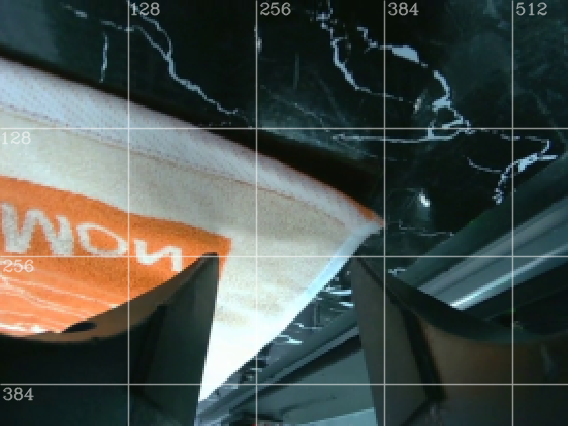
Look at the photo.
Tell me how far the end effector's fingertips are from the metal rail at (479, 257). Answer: Approx. 0.104 m
